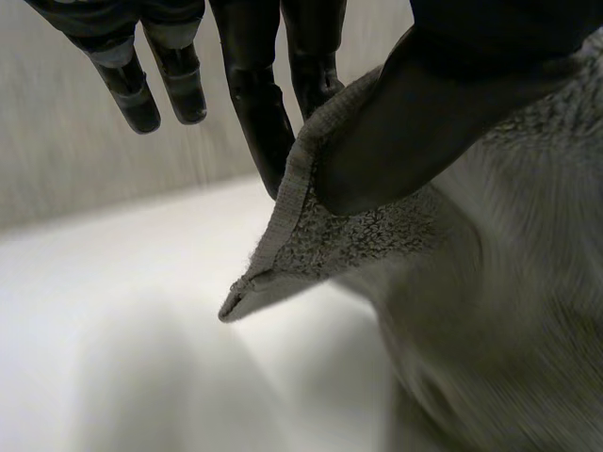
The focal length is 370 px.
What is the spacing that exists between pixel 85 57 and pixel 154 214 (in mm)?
233

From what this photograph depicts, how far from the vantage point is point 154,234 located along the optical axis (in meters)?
0.480

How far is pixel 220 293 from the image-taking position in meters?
0.348

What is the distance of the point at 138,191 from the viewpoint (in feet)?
1.960

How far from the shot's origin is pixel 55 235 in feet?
1.631

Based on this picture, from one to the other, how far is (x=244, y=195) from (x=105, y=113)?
0.234 m

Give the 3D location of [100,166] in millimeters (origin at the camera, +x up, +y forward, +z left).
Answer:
(96, 558, 307)

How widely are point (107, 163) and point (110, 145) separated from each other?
2.8 centimetres

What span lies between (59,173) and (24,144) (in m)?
0.055

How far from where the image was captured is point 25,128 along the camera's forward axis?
0.498 meters

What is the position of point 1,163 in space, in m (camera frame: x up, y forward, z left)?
(0.089, 0.496, 0.408)

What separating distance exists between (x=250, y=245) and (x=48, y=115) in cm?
34.5

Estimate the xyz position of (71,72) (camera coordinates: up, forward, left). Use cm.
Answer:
(21.5, 50.3, 31.7)

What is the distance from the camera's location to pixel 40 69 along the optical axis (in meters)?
0.486

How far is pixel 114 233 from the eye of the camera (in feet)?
1.614

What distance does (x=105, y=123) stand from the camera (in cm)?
54.4

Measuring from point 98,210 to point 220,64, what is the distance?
11.92 inches

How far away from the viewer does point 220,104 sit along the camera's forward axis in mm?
621
